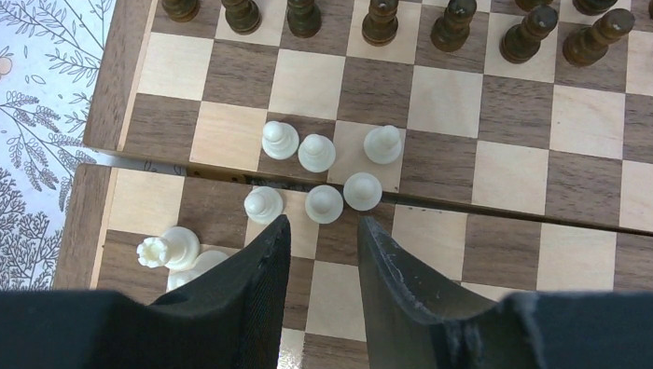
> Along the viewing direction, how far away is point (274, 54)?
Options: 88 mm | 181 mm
181 mm
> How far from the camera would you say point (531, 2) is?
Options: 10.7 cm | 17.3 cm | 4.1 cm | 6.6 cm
17.3 cm
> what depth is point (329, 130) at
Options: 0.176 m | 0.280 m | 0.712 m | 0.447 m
0.176 m
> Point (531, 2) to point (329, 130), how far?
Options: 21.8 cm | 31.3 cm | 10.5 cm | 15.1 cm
10.5 cm
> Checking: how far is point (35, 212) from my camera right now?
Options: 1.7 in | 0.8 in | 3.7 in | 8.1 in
8.1 in
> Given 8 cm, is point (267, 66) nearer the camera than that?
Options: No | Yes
No
